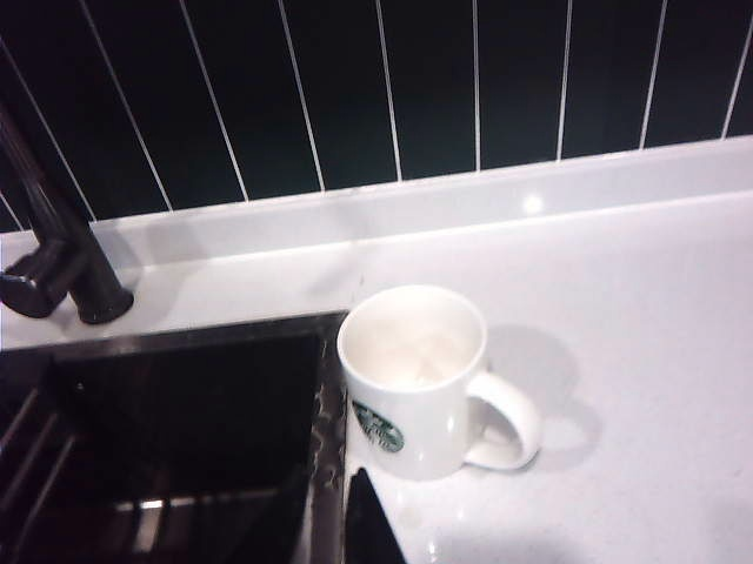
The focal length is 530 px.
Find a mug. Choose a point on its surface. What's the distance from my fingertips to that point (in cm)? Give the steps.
Where the fingertips would meet: at (333, 488), depth ~ 9.6 cm
Mug: at (412, 343), depth ~ 35.0 cm
Ahead = object depth - fingertip depth = 35.0 - 9.6 = 25.4 cm
Right of the fingertips ~ 2.8 cm
Down from the fingertips ~ 0.4 cm
Total distance = sqrt(ahead**2 + right**2 + down**2) = sqrt(25.4**2 + 2.8**2 + 0.4**2) = 25.6 cm
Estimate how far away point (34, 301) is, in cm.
41.6
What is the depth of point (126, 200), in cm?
53.0
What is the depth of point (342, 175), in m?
0.52
